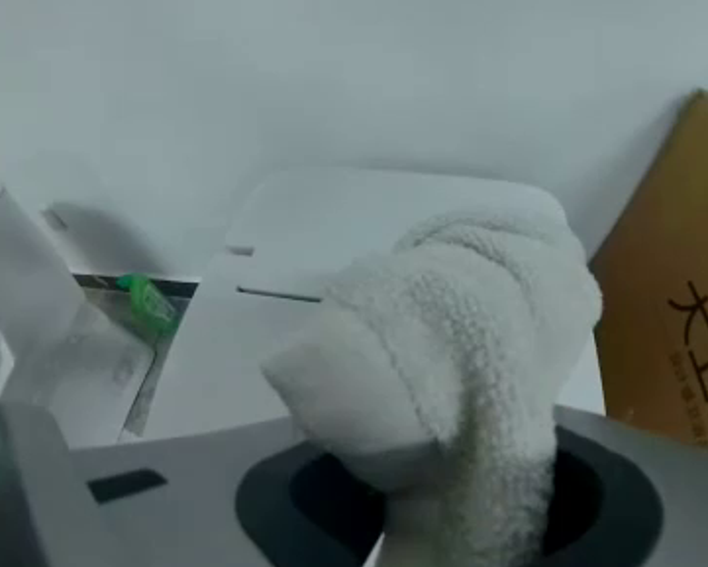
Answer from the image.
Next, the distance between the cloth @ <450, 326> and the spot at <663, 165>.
529 millimetres
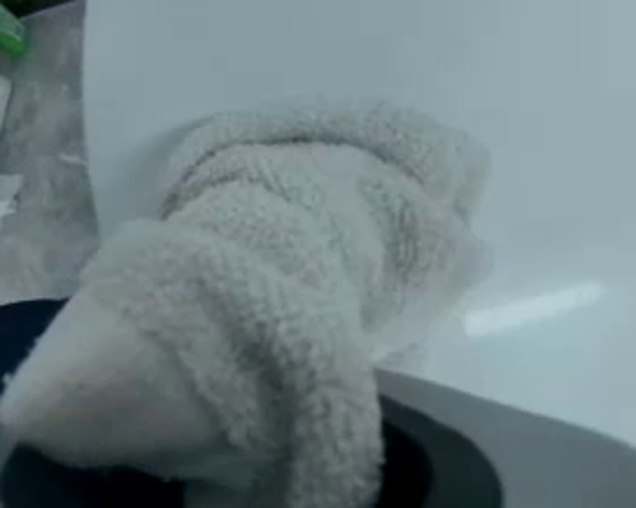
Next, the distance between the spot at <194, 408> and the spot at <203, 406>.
2 millimetres
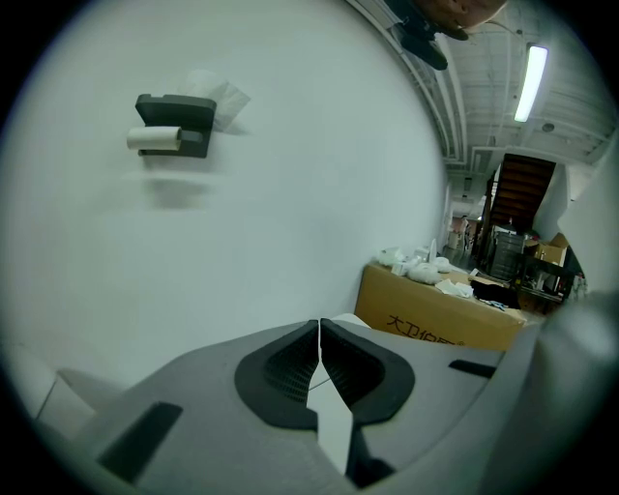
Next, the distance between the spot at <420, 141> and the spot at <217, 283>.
1887 millimetres
